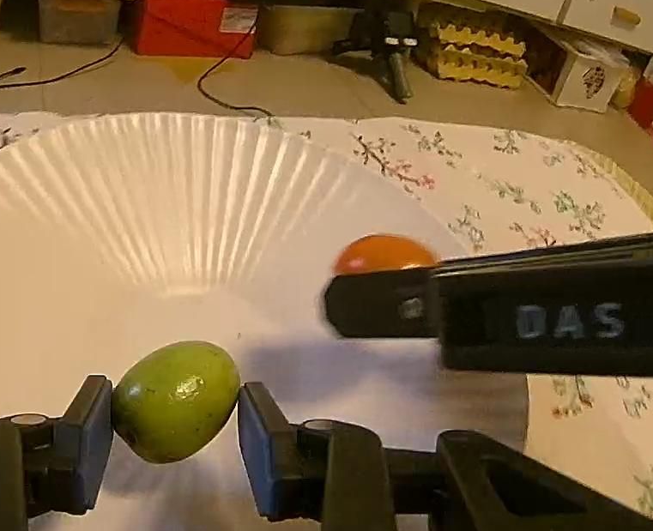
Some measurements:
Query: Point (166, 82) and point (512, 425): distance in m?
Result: 0.968 metres
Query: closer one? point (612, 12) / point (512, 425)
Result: point (512, 425)
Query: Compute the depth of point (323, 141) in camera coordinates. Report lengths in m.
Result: 0.361 metres
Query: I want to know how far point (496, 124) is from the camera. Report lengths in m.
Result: 1.319 metres
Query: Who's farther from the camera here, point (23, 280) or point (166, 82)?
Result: point (166, 82)
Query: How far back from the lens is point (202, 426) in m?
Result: 0.141 metres
